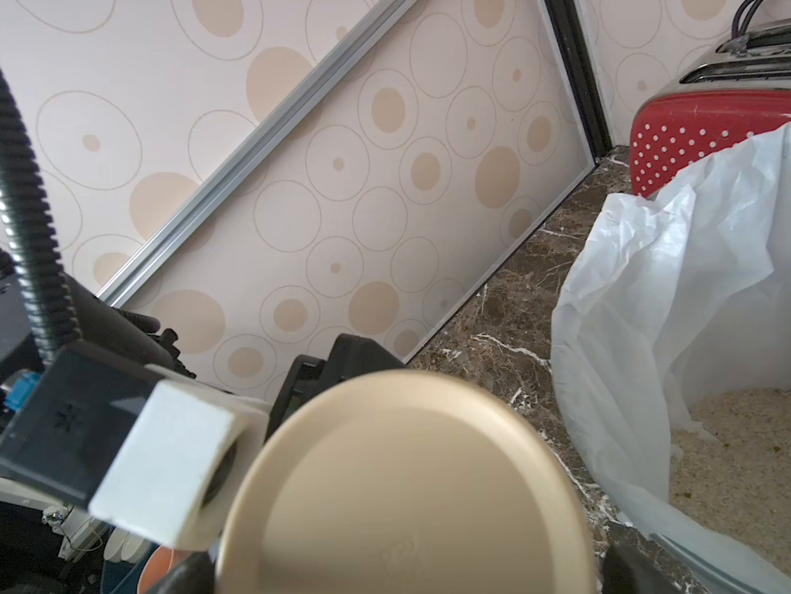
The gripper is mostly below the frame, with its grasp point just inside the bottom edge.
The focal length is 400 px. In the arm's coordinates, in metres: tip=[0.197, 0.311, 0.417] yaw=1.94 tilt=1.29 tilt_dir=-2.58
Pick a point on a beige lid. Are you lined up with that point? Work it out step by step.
Beige lid: pixel (409, 569)
Spot straight below the gripper: (412, 570)
Error right in the picture ≈ 0.006 m
Error up in the picture ≈ -0.003 m
Picture right, in the arm's axes = (cos(yaw), sin(yaw)) = (cos(1.94), sin(1.94)) = (-0.361, 0.933)
Picture up, in the arm's axes = (-sin(yaw), cos(yaw)) = (-0.933, -0.361)
Move = error right × picture right + error up × picture up = 0.006 × (-0.361, 0.933) + (-0.003) × (-0.933, -0.361) = (0.001, 0.007) m
Target = tip + move = (0.197, 0.311) + (0.001, 0.007) = (0.198, 0.318) m
Distance to move = √(0.001² + 0.007²) = 0.007 m
Lined up (within 0.02 m)? 0.007 < 0.02, so yes
